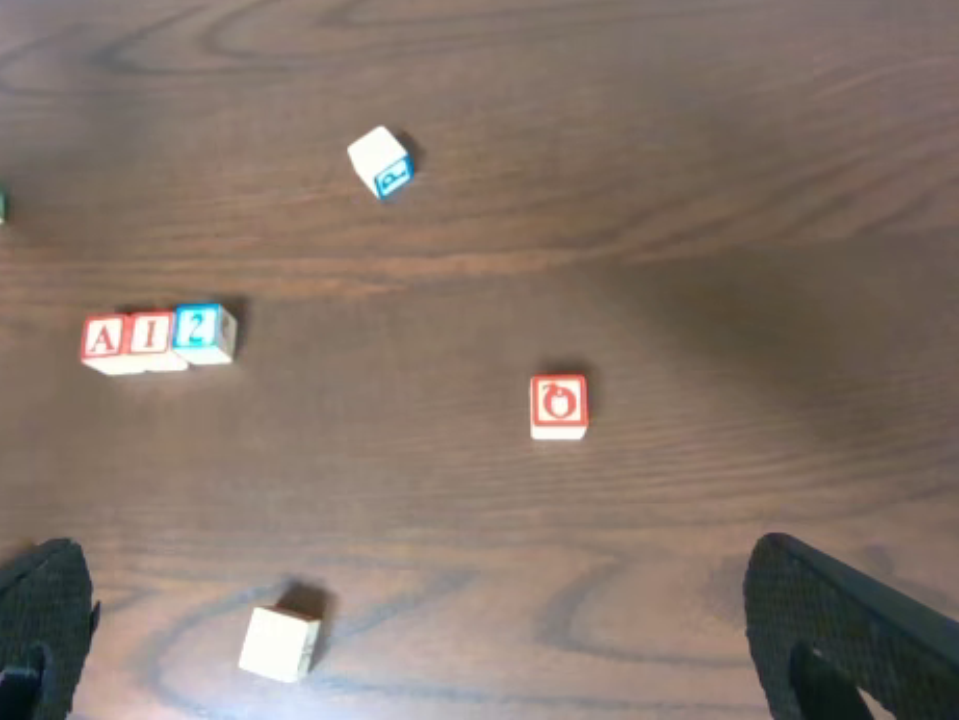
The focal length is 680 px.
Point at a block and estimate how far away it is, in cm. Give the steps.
Location: (379, 157)
Edges: (364, 137), (399, 187)
Size in the image = sqrt((399 - 364)^2 + (187 - 137)^2) = 61 px
True size: about 4.0 cm
Depth = focal length * true size / size in the image = 680 * 4.0 / 61 = 44.6 cm
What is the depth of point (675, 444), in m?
0.39
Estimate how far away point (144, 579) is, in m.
0.41
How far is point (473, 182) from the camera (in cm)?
46.7
